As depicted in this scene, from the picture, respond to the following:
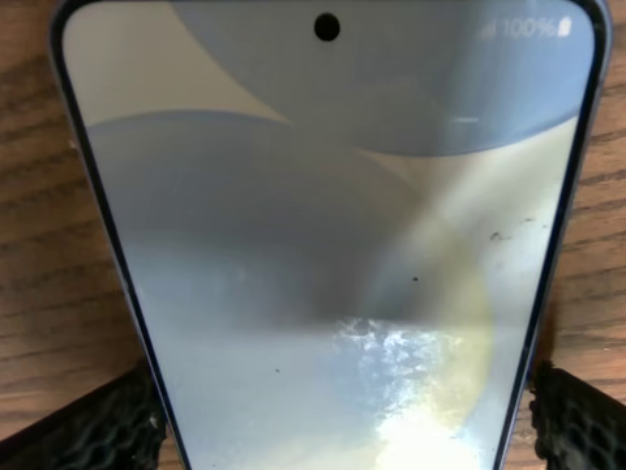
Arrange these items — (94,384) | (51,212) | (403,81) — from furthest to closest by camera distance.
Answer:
(94,384), (51,212), (403,81)

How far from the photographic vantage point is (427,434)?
9.5cm

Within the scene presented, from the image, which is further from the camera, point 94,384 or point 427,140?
point 94,384

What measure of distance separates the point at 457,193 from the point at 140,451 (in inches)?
3.15

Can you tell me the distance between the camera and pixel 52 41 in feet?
0.212

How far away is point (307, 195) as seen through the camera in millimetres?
70

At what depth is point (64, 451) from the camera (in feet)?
0.222

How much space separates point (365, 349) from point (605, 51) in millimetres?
65

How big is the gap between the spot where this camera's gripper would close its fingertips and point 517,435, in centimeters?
4.6

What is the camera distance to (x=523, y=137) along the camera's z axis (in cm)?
6.3

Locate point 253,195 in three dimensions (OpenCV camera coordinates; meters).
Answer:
(-0.009, -0.006, 0.070)

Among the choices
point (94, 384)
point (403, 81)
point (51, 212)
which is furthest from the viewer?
point (94, 384)

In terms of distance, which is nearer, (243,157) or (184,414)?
(243,157)

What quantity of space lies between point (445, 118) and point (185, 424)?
85 millimetres

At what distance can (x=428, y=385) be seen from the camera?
89mm

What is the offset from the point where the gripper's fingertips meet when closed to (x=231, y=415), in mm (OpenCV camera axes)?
(-26, 6, 0)

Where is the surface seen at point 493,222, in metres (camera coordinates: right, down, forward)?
(0.031, -0.002, 0.070)

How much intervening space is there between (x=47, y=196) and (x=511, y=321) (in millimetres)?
90

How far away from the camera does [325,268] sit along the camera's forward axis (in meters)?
0.076

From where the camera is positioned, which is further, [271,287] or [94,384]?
[94,384]

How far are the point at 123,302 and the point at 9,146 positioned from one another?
0.034 metres

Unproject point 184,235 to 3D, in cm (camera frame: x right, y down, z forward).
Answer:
(-2.2, 0.0, 7.5)

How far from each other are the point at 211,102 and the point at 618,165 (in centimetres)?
6.8

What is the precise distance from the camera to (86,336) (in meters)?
0.094

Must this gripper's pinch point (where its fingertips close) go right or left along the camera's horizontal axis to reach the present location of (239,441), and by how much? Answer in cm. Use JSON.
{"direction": "left", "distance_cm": 2.5}

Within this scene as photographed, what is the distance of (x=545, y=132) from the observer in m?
0.063
